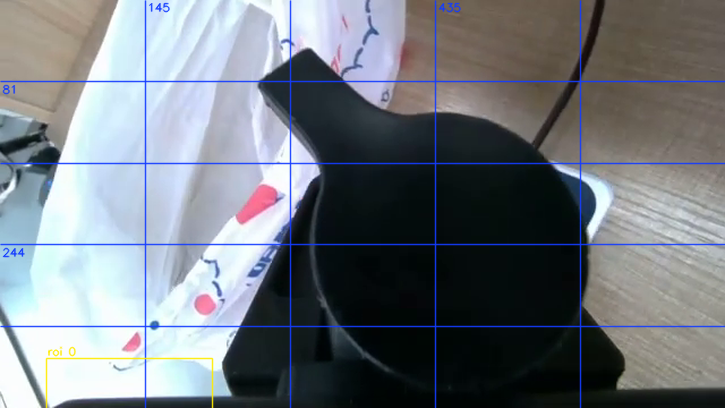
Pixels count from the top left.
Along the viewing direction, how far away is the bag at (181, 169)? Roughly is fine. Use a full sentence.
Relative to the camera, the bag at (181, 169) sits at a depth of 0.33 m.
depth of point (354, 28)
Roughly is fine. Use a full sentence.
In camera coordinates, point (354, 28) has a depth of 0.21 m.
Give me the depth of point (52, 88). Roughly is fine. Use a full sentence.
The distance from the camera to point (52, 88) is 0.53 m.
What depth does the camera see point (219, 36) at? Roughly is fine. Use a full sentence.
Looking through the camera, point (219, 36) is about 0.31 m away.
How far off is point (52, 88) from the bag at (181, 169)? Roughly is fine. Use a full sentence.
The real-world distance between the bag at (181, 169) and point (52, 88) is approximately 0.38 m.
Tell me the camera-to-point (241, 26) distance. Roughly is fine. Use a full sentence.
From where the picture was taken, point (241, 26) is about 0.31 m away.
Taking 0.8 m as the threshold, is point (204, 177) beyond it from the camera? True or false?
false
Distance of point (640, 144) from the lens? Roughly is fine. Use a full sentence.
The distance from the camera to point (640, 144) is 0.19 m.
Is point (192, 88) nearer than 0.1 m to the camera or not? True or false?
false
